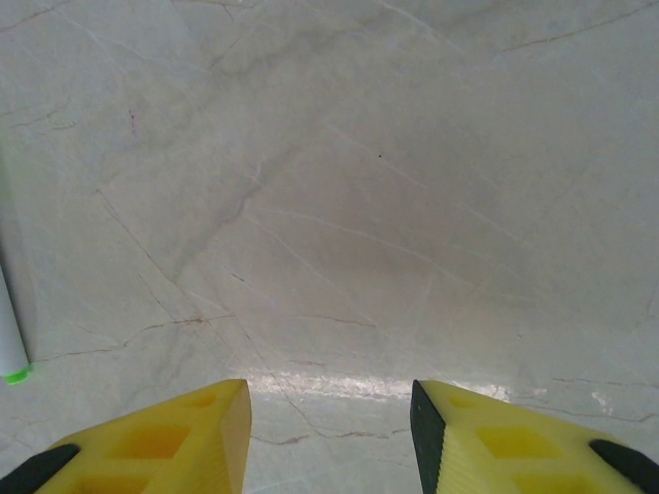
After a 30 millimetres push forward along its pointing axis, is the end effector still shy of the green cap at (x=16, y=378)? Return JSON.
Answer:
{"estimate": true}
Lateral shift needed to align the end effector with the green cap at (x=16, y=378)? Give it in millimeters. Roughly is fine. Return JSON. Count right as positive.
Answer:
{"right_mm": -128}
